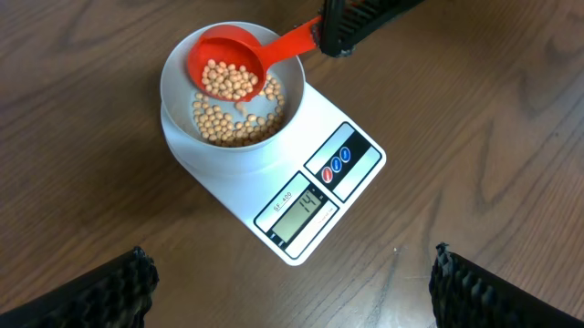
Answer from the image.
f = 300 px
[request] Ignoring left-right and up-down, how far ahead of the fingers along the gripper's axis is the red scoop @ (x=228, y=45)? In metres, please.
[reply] For the fingertips to be even with the red scoop @ (x=228, y=45), the arm must advance 0.191 metres.
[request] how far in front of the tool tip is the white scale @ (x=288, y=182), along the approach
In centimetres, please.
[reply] In the pointing direction, the distance still to close between the jaws and the white scale @ (x=288, y=182) is 18.2 centimetres.
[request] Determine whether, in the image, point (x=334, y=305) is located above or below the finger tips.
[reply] Point (x=334, y=305) appears below the finger tips in the image.
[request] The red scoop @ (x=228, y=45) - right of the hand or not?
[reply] No.
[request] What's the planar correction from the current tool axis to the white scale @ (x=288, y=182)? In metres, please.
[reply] To line the gripper up with the white scale @ (x=288, y=182) in its own frame, it should move 0.005 metres left and 0.072 metres down.
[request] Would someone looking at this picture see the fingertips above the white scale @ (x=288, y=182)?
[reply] No.
